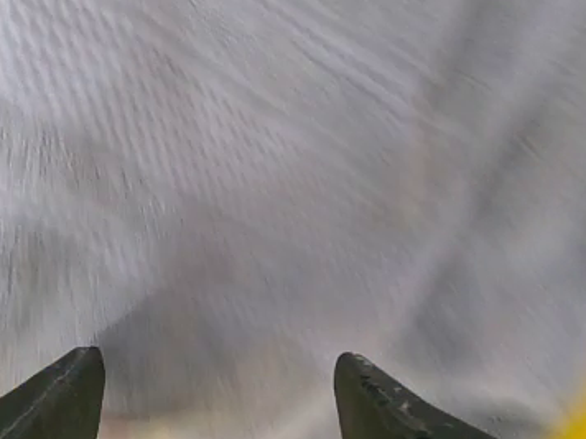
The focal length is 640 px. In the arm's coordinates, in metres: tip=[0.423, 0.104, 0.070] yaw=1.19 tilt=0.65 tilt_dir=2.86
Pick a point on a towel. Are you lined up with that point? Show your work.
Towel: pixel (236, 137)
Spot straight below the gripper: (223, 353)
Offset right in the image ~ 0.003 m
Offset up in the image ~ 0.054 m
Image right, in the arm's axes = (cos(yaw), sin(yaw)) = (cos(1.19), sin(1.19)) = (0.372, 0.928)
Image up, in the arm's axes = (-sin(yaw), cos(yaw)) = (-0.928, 0.372)
Move = offset right * image right + offset up * image up = 0.003 * (0.372, 0.928) + 0.054 * (-0.928, 0.372) = (-0.049, 0.023) m
Goal = tip + move = (0.423, 0.104) + (-0.049, 0.023) = (0.374, 0.127) m
Distance to move = sqrt((-0.049)**2 + 0.023**2) = 0.054 m
Lined up (within 0.02 m)? 0.054 >= 0.02, so no
